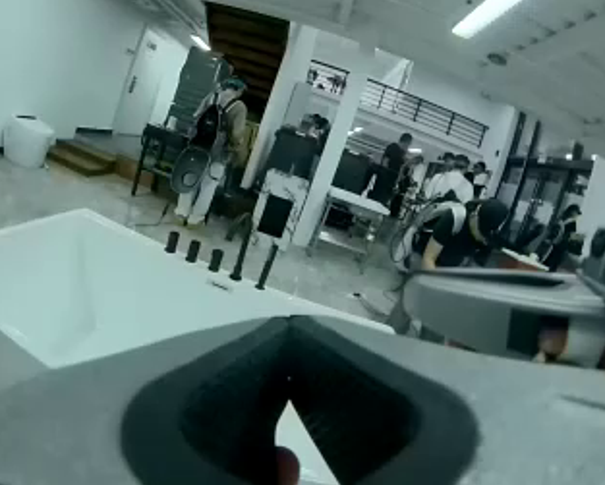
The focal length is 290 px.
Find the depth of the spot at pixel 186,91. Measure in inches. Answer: It's 133.5 in away.
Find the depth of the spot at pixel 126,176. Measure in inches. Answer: It's 138.3 in away.
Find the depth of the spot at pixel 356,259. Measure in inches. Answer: It's 153.6 in away.
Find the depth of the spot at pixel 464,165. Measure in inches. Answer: It's 116.1 in away.
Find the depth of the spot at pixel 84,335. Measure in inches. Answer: It's 43.9 in away.
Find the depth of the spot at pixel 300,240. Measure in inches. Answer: It's 144.6 in away.
